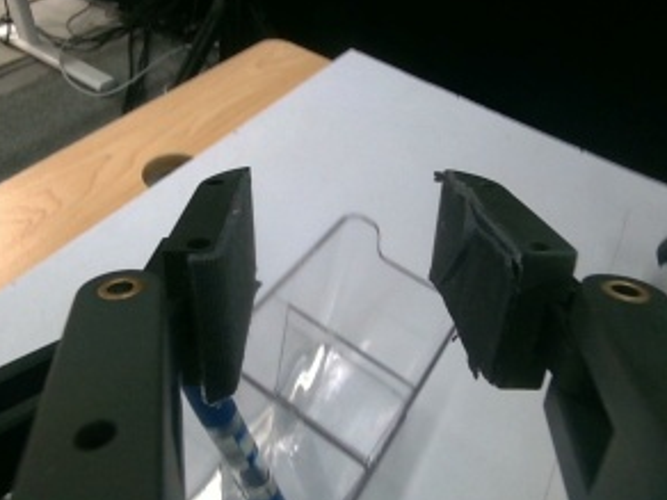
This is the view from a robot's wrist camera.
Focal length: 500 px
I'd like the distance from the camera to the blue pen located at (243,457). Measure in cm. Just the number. 15.4
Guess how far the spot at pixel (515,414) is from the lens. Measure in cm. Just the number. 27.0
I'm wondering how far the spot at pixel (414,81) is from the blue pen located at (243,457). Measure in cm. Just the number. 43.9
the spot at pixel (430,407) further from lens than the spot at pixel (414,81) Nope
